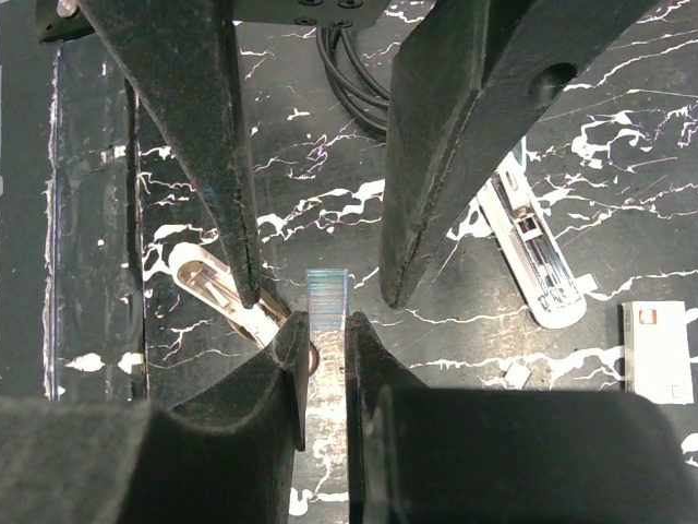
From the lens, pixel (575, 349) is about 278 mm away.
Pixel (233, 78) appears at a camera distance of 80 mm.
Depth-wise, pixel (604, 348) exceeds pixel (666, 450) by 242 mm.
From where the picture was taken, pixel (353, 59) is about 333 mm away.
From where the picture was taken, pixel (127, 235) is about 360 mm away.
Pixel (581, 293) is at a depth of 282 mm.
